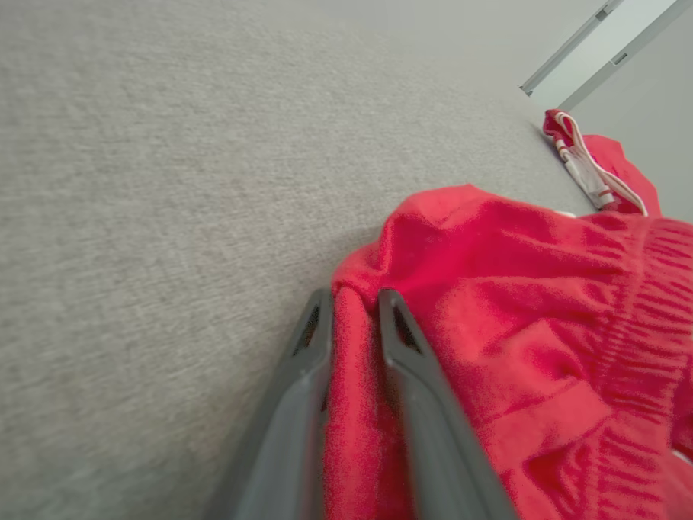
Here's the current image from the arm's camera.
i need the depth for point (81, 276)
(1) 19 centimetres (2) 9 centimetres
-> 2
Estimate the distance that separates point (46, 447) and point (167, 187).
(1) 7 centimetres (2) 2 centimetres (3) 4 centimetres
-> 1
Let me know the depth of point (412, 146).
(1) 22 centimetres (2) 10 centimetres (3) 47 centimetres
-> 1
